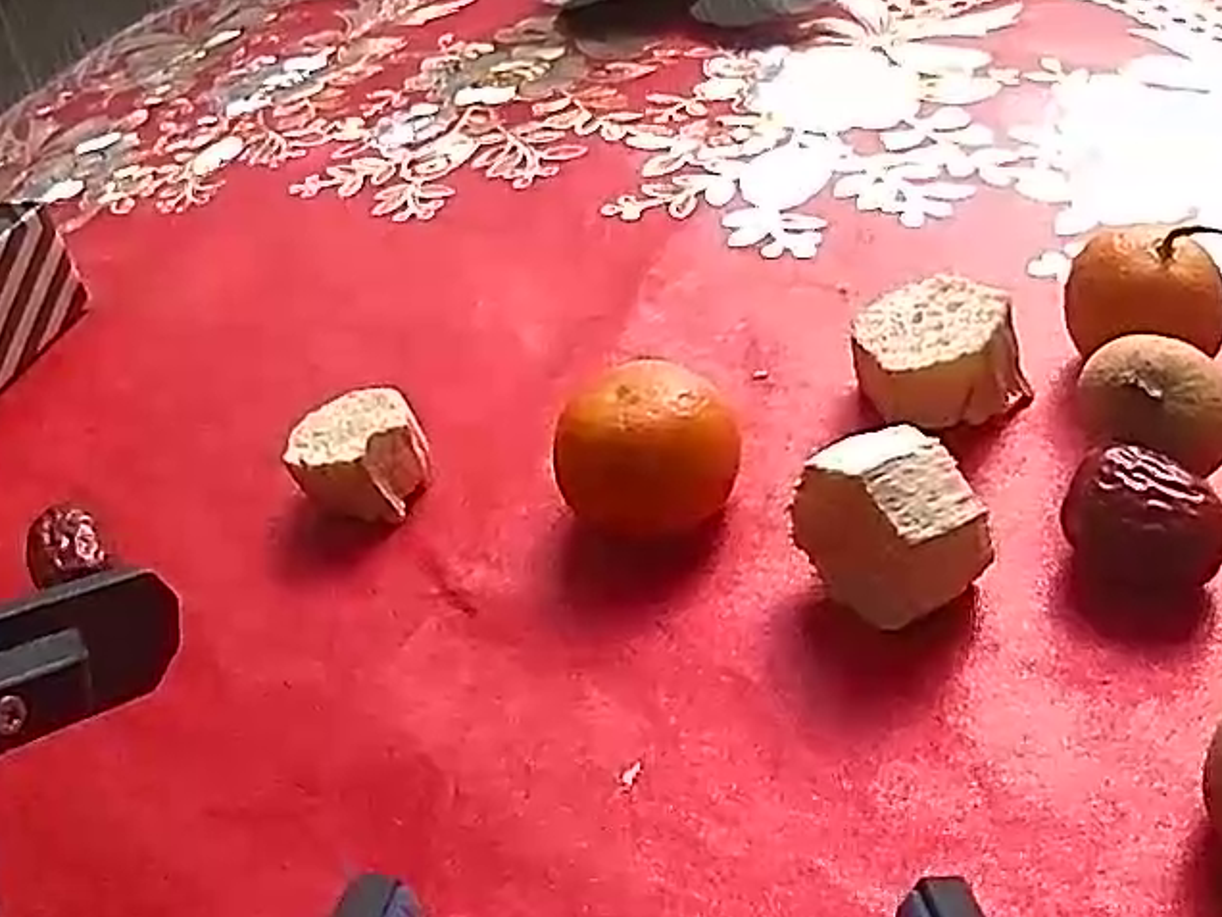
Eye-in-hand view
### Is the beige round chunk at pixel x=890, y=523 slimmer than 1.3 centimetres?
no

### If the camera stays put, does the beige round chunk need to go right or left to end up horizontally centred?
left

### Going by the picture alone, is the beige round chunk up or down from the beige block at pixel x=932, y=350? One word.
down

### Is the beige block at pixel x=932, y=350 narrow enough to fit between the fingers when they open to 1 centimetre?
no

